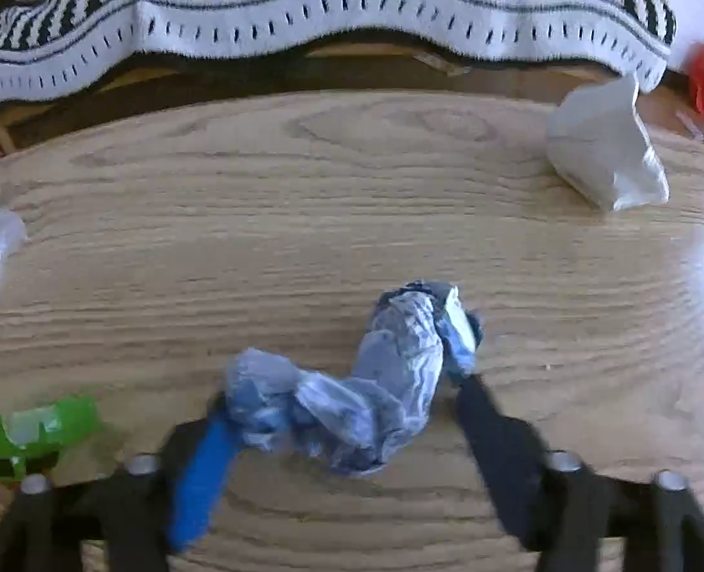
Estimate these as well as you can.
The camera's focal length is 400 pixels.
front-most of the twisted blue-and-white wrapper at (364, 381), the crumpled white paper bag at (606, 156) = the twisted blue-and-white wrapper
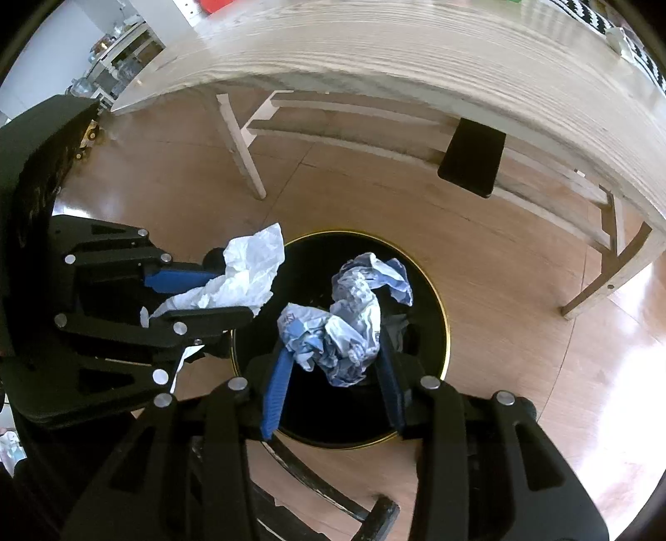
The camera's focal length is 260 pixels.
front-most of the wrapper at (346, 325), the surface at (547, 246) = the wrapper at (346, 325)
